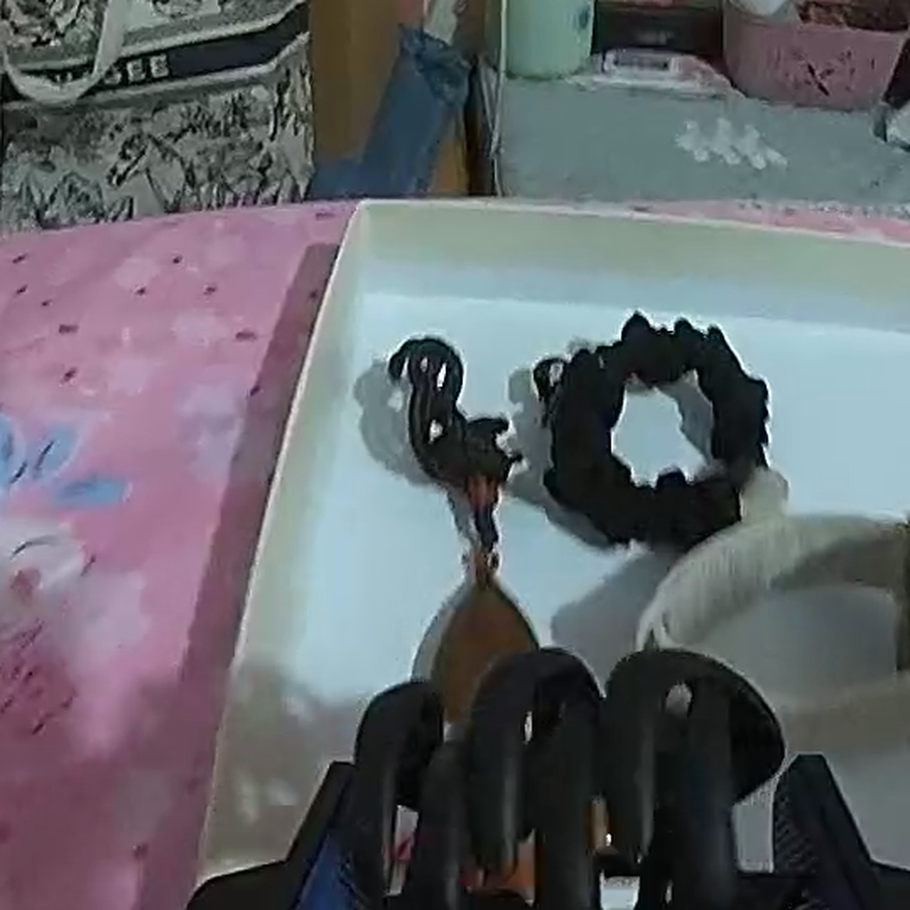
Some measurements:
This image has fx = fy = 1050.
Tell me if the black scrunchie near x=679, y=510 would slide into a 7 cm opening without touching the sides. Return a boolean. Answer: true
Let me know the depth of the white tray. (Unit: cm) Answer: 30.2 cm
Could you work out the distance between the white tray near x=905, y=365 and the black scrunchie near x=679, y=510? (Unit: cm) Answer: 10.5 cm
